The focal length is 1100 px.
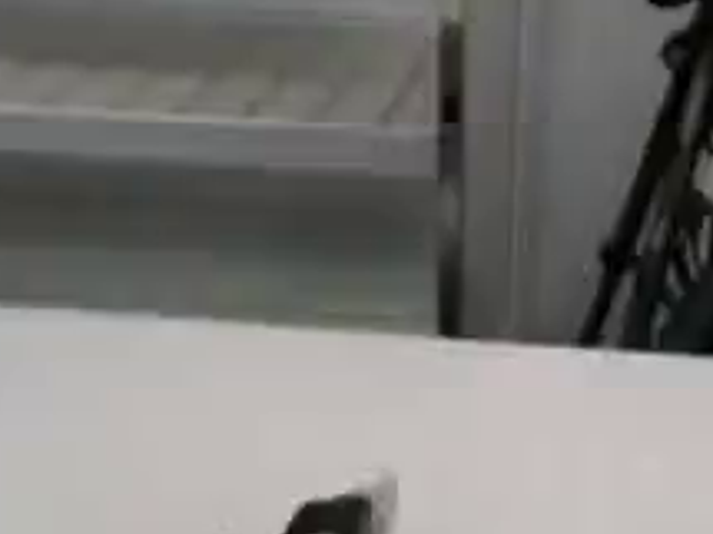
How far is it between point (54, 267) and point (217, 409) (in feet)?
3.422

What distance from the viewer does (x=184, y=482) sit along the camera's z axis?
0.388 m

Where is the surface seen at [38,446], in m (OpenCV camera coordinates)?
(-0.107, 0.062, 0.412)

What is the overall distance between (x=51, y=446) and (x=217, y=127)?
1.786ft

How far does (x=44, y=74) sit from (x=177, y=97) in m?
0.143

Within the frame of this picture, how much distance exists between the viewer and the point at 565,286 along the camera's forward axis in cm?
144.0

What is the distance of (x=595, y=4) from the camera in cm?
131.7

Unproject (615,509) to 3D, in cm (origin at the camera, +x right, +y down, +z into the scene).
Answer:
(8.6, 8.1, 36.0)

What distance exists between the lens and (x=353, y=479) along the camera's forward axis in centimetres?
38.3

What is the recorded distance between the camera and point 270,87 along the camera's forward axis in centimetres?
102.1

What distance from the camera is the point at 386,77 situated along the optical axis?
3.438 feet

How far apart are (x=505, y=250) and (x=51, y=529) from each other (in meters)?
1.017

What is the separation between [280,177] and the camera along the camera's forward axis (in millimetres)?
1323

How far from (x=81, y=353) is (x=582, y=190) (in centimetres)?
101.9

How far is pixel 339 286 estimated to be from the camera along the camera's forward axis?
4.432 ft

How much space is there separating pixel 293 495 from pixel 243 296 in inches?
39.80

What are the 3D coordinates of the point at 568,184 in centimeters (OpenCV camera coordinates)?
(27.4, -10.7, 140.2)

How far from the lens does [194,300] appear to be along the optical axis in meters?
1.397
